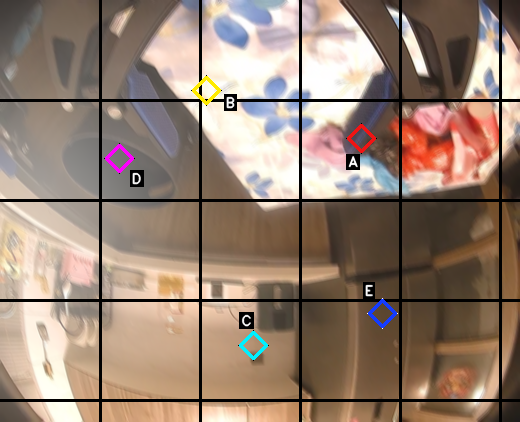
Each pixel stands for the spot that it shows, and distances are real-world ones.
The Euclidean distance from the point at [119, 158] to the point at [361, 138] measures 18.2 in.
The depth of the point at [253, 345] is 44.3 in.
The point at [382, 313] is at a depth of 27.0 in.
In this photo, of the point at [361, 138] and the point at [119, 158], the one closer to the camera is the point at [361, 138].
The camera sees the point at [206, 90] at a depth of 8.7 in.
